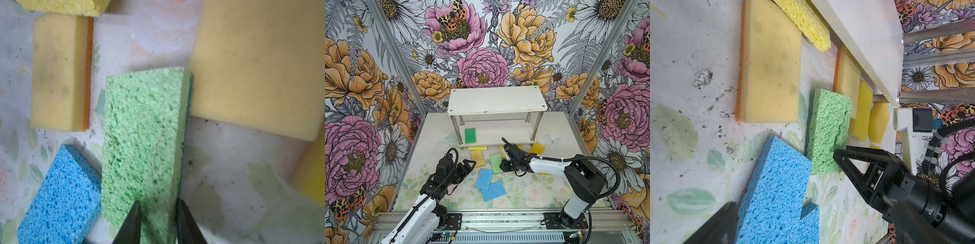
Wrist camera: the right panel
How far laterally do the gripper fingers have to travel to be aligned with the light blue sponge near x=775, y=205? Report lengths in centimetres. left 4.2 cm
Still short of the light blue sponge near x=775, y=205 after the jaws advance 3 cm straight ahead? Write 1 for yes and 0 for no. 1
